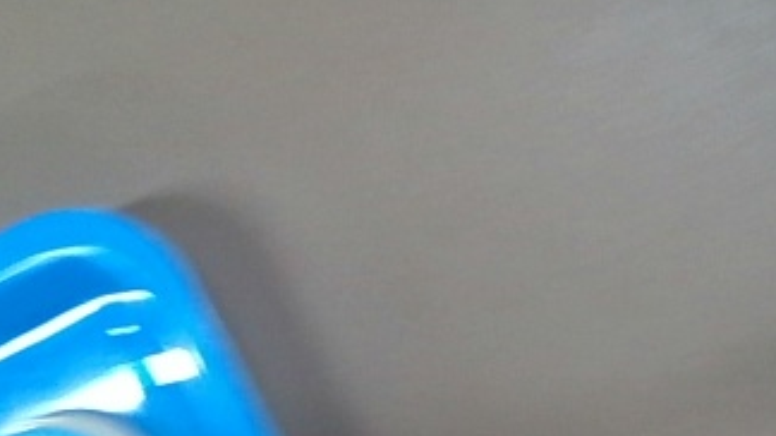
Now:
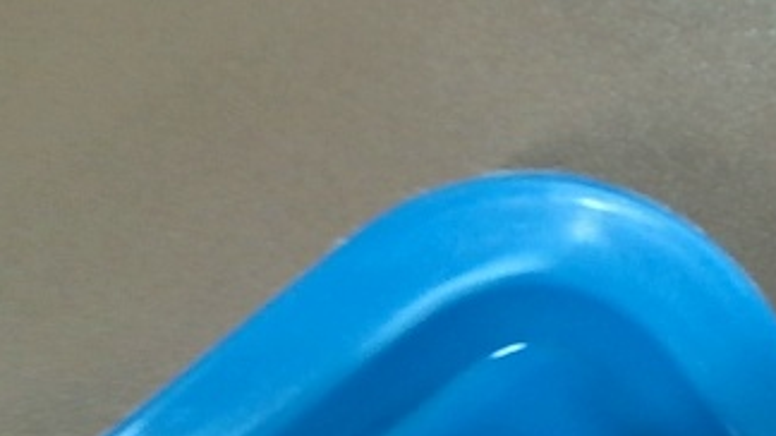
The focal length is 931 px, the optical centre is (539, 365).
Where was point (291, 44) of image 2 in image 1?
[31, 117]
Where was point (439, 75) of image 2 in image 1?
[100, 148]
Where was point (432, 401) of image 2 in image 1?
[60, 305]
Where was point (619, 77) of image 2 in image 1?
[186, 168]
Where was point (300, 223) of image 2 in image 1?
[20, 205]
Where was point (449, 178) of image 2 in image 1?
[96, 199]
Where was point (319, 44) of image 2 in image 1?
[45, 120]
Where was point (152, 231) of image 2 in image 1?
out of view
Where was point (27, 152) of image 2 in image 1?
out of view
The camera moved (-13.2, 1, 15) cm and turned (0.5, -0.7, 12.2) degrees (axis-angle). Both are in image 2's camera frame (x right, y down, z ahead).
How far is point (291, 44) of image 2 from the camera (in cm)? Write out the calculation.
Same point in image 1: (31, 117)
Lens distortion: small
With the camera's turn undone = (31, 117) rotated by (-0.5, 0.7, -12.2) degrees = (7, 238)
Disparity in x = 7 - 291 = -284 px
Pixels from centre = 7 - 539 = -532 px
Depth = (focal length * move right - pixels from centre * move ahead) / disparity = (931 * (-13.2) - (-532) * 15) / (-284) = (-12289.2 - (-7980)) / (-284) = -4309.2 / (-284) = 15.2 cm
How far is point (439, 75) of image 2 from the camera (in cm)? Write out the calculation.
Same point in image 1: (100, 148)
Lens distortion: small
With the camera's turn undone = (100, 148) rotated by (-0.5, 0.7, -12.2) degrees = (80, 253)
Disparity in x = 80 - 439 = -359 px
Pixels from centre = 80 - 539 = -459 px
Depth = (focal length * move right - pixels from centre * move ahead) / disparity = (931 * (-13.2) - (-459) * 15) / (-359) = (-12289.2 - (-6885)) / (-359) = -5404.2 / (-359) = 15.1 cm
